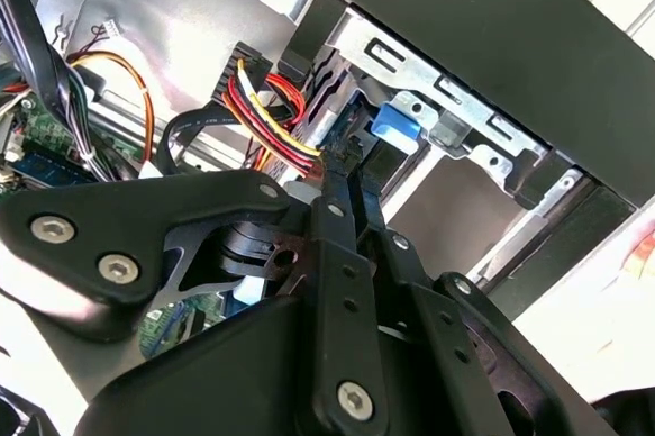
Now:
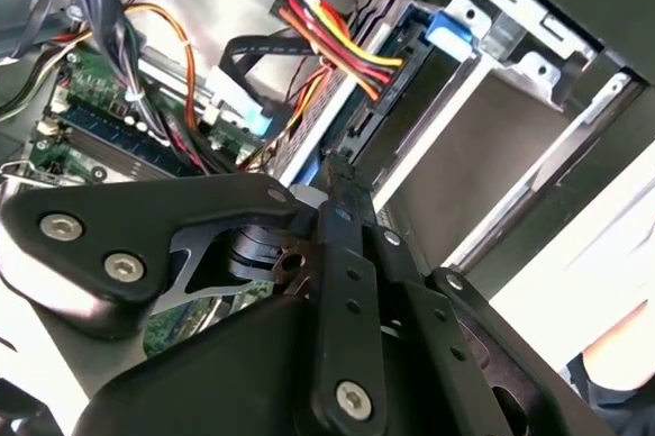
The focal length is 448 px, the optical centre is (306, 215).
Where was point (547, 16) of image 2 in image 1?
[494, 116]
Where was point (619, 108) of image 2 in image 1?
[572, 203]
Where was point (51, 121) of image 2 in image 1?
[5, 169]
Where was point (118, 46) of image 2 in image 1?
[64, 107]
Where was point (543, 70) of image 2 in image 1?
[495, 161]
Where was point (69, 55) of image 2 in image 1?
[23, 101]
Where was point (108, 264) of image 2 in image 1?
on the gripper
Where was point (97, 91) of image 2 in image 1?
[54, 136]
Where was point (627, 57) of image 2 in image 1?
[576, 158]
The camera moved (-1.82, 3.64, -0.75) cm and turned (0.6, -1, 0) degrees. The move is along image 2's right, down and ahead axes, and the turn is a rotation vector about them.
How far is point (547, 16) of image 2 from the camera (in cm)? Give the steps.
In image 1: (494, 116)
Lens distortion: small
With the camera's turn undone = (494, 116) rotated by (-0.6, 1, 0) degrees = (503, 120)
Disparity in y = 120 - 16 = 104 px
Pixels from centre = 120 - 215 = -95 px
Depth = (focal length * move down - pixels from centre * move ahead) / disparity = (448 * 3.64 - (-95) * (-0.75)) / 104 = (1630.72 - 71.25) / 104 = 1559.47 / 104 = 15.0 cm
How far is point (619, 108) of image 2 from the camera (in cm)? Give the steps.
In image 1: (572, 203)
Lens distortion: small
With the camera's turn undone = (572, 203) rotated by (-0.6, 1, 0) degrees = (583, 208)
Disparity in y = 208 - 108 = 100 px
Pixels from centre = 208 - 215 = -7 px
Depth = (focal length * move down - pixels from centre * move ahead) / disparity = (448 * 3.64 - (-7) * (-0.75)) / 100 = (1630.72 - 5.25) / 100 = 1625.47 / 100 = 16.3 cm
